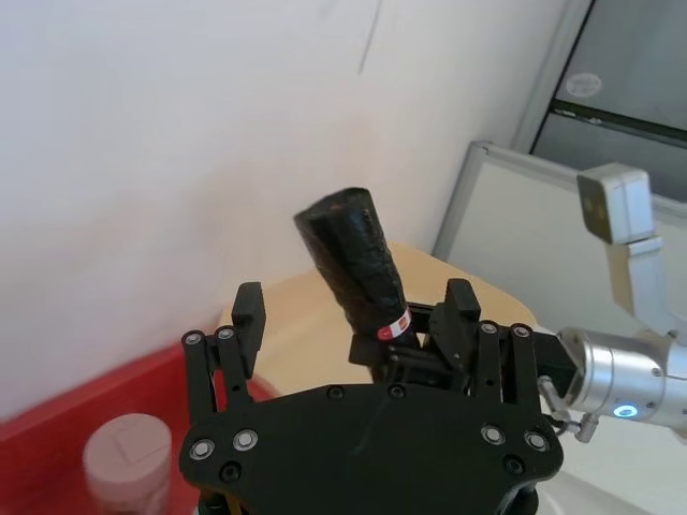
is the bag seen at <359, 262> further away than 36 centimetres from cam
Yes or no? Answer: No.
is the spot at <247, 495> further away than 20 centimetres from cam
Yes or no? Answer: No.
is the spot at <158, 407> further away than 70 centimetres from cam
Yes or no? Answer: No.
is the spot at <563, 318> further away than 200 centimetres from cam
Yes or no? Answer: No.
